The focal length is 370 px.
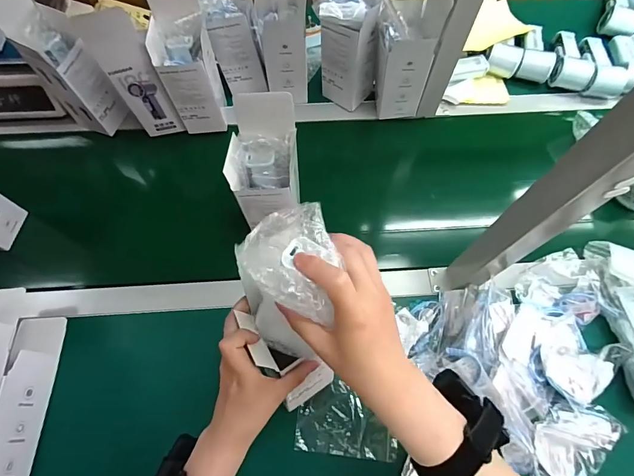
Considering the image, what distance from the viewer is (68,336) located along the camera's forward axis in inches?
21.07

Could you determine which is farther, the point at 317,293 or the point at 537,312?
the point at 537,312

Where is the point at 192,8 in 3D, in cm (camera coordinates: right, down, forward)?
(-18.2, -33.5, 52.0)

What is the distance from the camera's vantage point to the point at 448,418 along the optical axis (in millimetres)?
290

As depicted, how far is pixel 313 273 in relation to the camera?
249 mm

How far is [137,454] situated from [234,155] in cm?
46.7

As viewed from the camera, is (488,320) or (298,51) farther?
(298,51)

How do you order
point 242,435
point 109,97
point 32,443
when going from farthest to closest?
point 109,97
point 32,443
point 242,435

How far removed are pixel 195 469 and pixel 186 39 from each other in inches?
21.92

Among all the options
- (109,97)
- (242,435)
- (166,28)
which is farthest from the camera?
(109,97)

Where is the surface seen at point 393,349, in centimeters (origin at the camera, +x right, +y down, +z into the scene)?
(5.7, 8.2, 27.4)

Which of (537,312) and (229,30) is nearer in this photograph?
(537,312)

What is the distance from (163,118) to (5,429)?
1.601 ft

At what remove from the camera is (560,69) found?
69.0 centimetres

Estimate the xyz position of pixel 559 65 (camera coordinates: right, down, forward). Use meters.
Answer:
(0.467, -0.334, 0.693)

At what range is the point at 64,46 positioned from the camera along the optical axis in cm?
55.7

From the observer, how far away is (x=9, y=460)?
0.445 metres

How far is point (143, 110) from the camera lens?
61.3 centimetres

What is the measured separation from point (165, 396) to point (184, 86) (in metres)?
0.494

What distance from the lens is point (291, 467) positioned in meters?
0.476

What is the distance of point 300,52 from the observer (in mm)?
586

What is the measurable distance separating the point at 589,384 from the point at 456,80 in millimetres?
549

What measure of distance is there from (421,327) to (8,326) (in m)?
0.542
